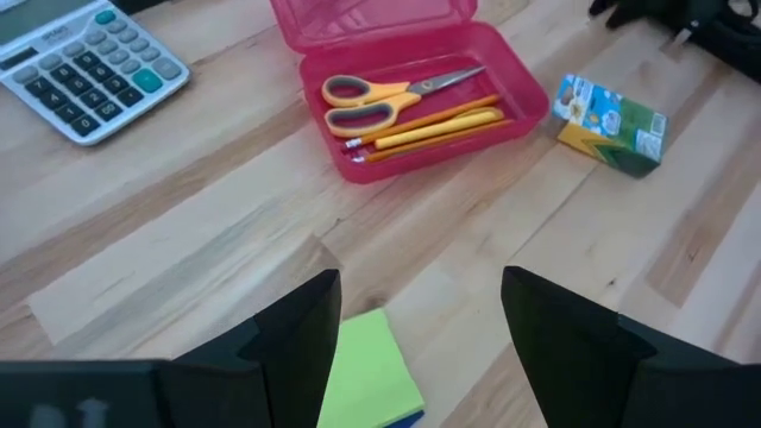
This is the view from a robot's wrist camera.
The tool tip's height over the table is 19.8 centimeters.
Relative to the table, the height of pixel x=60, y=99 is 1.9 centimeters.
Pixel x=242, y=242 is 0.0 centimeters above the table.
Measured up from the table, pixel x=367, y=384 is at 1.5 centimeters.
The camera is 30.2 centimeters above the table.
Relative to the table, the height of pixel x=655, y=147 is 3.2 centimeters.
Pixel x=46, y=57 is 2.4 centimeters above the table.
